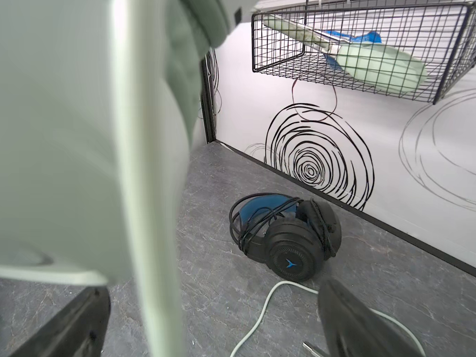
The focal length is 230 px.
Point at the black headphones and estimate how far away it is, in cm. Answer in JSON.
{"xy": [301, 240], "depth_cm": 37.4}
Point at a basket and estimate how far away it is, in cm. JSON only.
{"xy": [438, 25], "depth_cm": 33.2}
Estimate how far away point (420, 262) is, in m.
0.413
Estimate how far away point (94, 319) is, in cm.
8.2
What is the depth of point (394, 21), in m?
0.371
